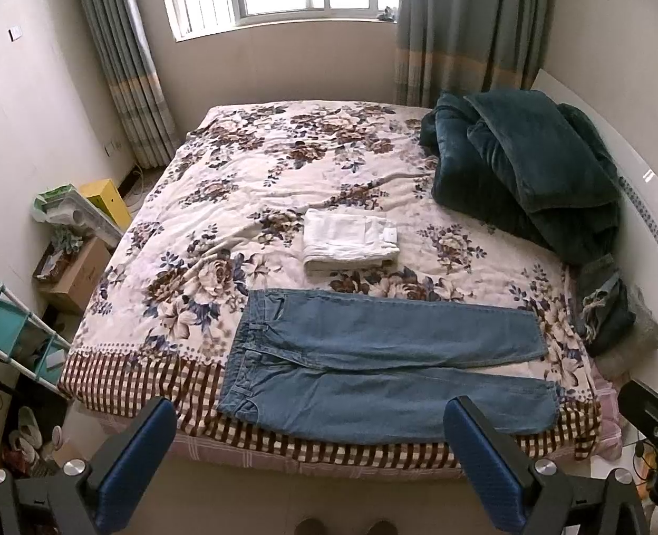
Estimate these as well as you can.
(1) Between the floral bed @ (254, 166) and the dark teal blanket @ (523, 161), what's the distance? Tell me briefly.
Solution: Somewhere around 40.6 in.
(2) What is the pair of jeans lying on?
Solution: a bed with a floral cover
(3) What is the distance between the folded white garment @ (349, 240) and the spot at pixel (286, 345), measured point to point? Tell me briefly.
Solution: The distance is about 14.8 in.
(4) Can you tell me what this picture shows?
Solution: Two black and blue gripper arms reach toward a flower-patterned bed with blue jeans laid flat, a folded white cloth and a dark teal blanket on it, with curtains and a window behind.
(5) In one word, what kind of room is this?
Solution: bedroom
